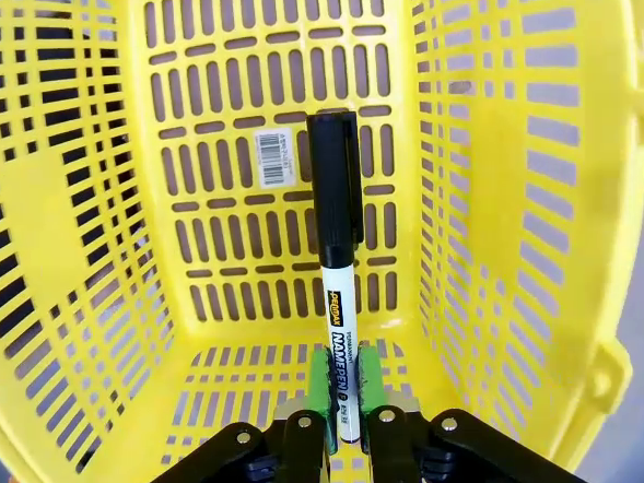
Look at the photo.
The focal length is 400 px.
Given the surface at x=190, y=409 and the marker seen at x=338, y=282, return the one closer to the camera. marker seen at x=338, y=282
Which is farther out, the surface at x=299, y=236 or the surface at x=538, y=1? surface at x=299, y=236
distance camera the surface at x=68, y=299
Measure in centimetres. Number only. 18.2
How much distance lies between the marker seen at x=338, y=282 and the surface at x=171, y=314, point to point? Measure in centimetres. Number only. 21.5
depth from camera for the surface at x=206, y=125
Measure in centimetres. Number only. 25.5
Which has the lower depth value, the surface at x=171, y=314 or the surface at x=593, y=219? surface at x=593, y=219
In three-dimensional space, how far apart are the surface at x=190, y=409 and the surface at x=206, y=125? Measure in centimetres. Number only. 19.7
